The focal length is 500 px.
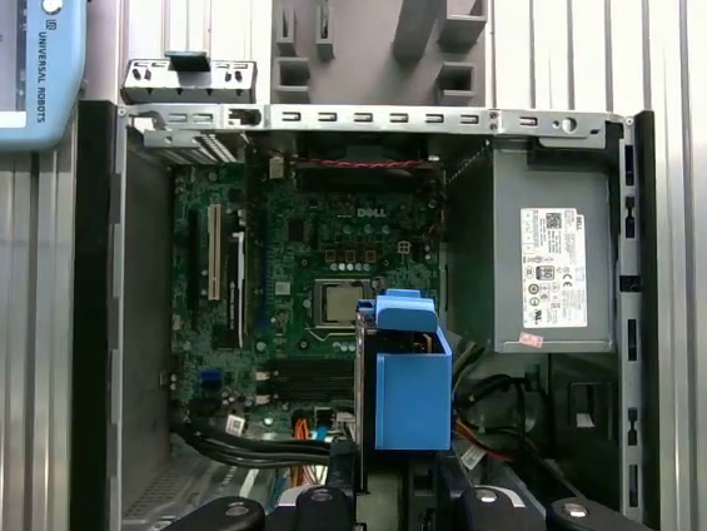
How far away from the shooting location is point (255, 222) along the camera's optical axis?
1.358ft

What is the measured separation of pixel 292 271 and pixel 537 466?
272 mm

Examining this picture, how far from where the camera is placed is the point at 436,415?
130 mm

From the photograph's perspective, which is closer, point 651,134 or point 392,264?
point 651,134

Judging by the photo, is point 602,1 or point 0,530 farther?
point 602,1

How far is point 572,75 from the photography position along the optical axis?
48.6 cm

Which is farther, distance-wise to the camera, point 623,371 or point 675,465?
point 675,465

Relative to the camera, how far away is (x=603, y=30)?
48.9 cm

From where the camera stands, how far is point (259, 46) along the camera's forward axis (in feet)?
1.57

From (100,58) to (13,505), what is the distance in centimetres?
42.6

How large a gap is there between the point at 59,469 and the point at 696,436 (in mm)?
611

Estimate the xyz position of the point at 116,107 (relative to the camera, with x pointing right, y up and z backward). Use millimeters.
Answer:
(-145, 97, -306)

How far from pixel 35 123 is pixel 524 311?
16.88 inches

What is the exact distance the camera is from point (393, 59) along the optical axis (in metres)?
0.47

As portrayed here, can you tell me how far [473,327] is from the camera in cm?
36.9

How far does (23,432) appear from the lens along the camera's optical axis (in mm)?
461

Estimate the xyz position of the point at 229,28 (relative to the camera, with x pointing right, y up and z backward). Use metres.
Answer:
(-0.120, 0.230, -0.480)

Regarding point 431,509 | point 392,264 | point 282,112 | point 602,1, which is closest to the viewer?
point 431,509

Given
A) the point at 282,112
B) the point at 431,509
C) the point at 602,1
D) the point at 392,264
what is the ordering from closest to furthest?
1. the point at 431,509
2. the point at 282,112
3. the point at 392,264
4. the point at 602,1

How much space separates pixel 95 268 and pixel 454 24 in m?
0.36

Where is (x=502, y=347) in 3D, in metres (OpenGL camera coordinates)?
(0.096, -0.053, -0.315)

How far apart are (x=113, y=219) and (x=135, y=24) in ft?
0.91

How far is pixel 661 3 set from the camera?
491 mm
